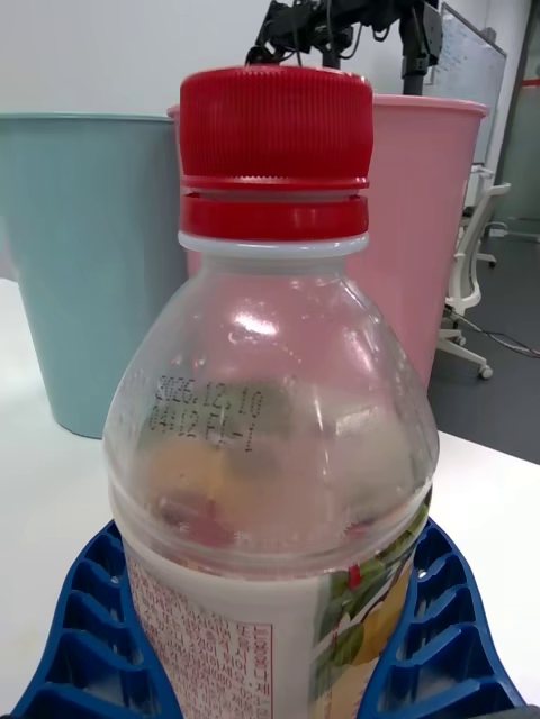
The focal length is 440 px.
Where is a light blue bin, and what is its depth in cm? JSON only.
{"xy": [91, 260], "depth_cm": 27.5}
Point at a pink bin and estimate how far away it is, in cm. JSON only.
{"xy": [428, 225], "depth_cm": 19.5}
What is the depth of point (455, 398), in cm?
203.2
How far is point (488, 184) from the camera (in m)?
4.308
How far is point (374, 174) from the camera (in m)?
0.174
